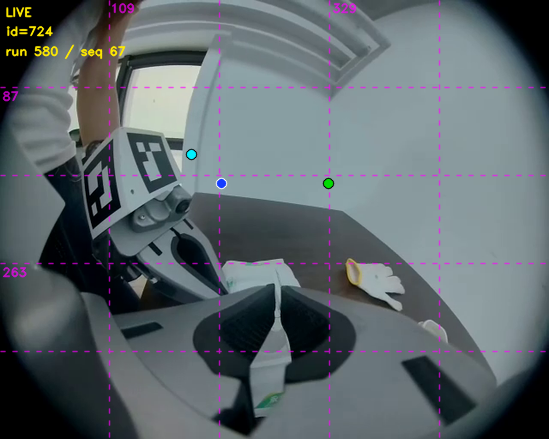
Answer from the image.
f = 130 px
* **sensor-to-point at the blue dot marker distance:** 108.6 cm.
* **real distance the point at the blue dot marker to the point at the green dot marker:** 90.5 cm.
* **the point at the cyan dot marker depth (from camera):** 91.4 cm.
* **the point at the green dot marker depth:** 96.5 cm.
